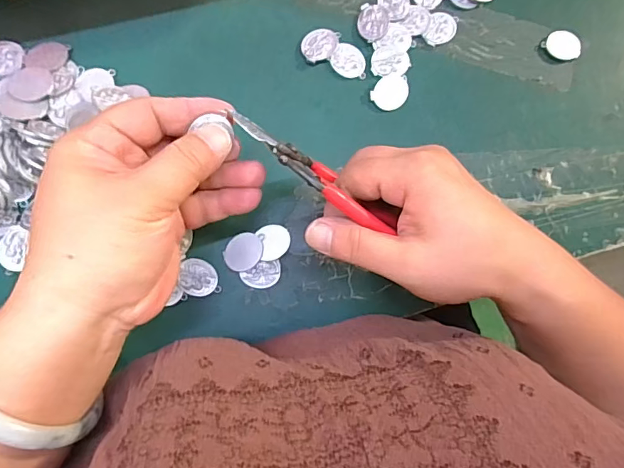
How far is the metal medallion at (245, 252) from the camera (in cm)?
29.1
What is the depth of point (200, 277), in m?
0.29
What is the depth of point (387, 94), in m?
0.31
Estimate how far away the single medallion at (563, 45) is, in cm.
33.4
